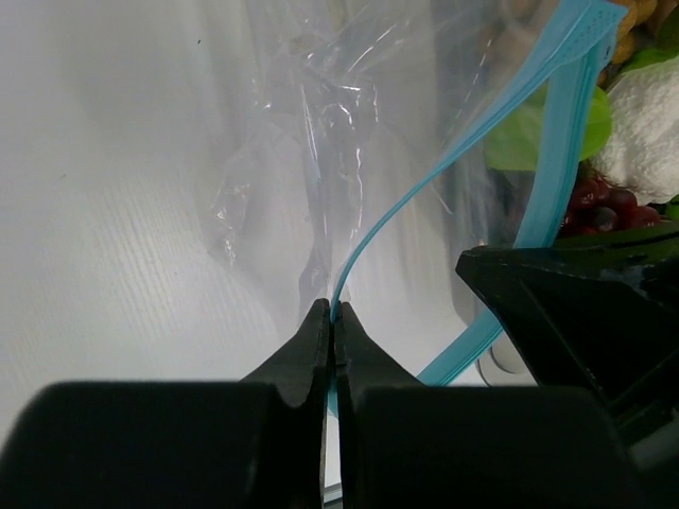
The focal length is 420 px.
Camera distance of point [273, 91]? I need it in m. 0.271 m
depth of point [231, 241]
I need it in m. 0.289 m
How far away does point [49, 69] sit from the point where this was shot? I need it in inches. 9.5 in
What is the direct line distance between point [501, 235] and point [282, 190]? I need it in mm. 168 mm
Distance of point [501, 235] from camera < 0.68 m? Yep
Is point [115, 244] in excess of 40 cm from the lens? Nope
